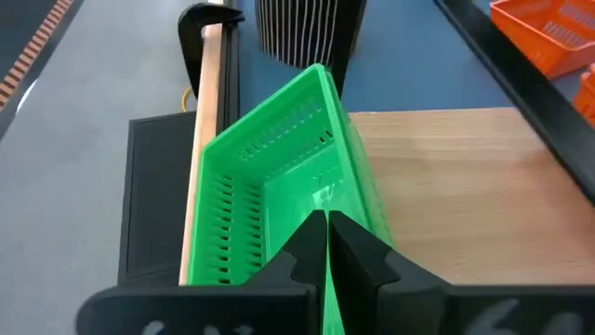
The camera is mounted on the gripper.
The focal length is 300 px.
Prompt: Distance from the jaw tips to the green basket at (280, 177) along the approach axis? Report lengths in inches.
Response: Close to 4.1 in.

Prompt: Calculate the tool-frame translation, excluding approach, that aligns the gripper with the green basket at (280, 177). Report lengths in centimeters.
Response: It's 2.5 cm left and 2.3 cm down in the gripper's frame.

